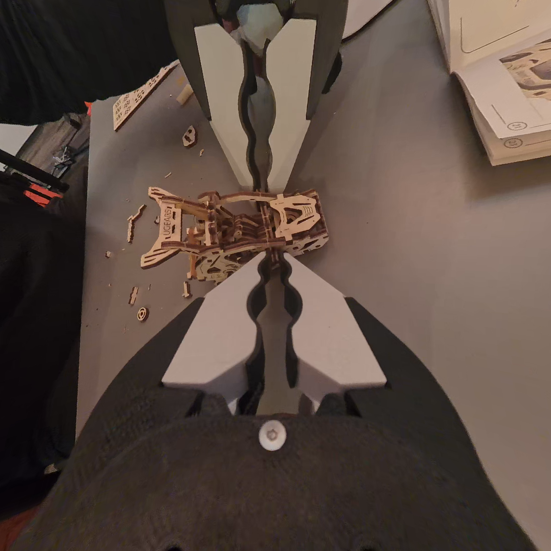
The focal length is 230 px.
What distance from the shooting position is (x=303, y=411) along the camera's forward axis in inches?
5.36

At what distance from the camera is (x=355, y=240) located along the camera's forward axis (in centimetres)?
15.0

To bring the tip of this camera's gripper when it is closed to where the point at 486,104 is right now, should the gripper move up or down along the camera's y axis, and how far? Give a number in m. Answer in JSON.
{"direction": "up", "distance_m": 0.071}

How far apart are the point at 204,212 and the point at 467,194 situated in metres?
0.15

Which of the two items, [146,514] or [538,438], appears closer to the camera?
[146,514]

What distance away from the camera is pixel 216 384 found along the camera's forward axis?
0.06 m

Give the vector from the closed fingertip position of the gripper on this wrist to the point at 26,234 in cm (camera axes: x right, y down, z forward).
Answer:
(-28.8, -3.3, 11.4)

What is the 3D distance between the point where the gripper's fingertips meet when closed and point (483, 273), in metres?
0.11

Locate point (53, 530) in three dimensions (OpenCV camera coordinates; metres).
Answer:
(-0.038, 0.044, 0.040)

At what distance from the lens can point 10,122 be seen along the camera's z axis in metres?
0.27

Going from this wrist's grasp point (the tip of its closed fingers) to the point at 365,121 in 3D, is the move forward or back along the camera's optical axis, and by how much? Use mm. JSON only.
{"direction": "forward", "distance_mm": 19}

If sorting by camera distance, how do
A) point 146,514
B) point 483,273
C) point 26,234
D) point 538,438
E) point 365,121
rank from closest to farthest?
point 146,514 → point 538,438 → point 483,273 → point 365,121 → point 26,234

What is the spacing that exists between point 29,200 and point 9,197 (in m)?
0.04

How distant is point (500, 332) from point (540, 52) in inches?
5.62

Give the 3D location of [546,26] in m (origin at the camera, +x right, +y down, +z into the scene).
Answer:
(0.151, -0.138, 0.129)

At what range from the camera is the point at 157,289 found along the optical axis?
232 mm

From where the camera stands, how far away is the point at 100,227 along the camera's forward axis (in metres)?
0.33

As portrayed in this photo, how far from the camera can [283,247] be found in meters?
0.15

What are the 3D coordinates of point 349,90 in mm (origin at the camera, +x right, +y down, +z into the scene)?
(60, -149, 187)

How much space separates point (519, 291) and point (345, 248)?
8.5 cm

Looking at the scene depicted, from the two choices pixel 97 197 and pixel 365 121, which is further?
pixel 97 197

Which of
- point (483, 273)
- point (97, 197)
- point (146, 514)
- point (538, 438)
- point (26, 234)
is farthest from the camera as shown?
point (97, 197)

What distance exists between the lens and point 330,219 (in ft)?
0.54

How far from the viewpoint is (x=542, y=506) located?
0.283 ft

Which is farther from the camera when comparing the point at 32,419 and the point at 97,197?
the point at 97,197

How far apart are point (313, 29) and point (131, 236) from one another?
0.876 ft

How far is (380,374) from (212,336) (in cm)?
5.3
